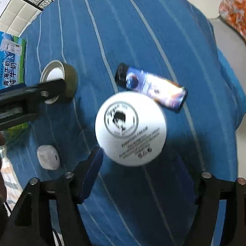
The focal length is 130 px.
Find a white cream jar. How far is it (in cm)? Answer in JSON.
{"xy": [131, 129], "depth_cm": 10.9}
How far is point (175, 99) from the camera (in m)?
0.124
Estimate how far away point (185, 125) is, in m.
0.130
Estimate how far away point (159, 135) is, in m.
0.103
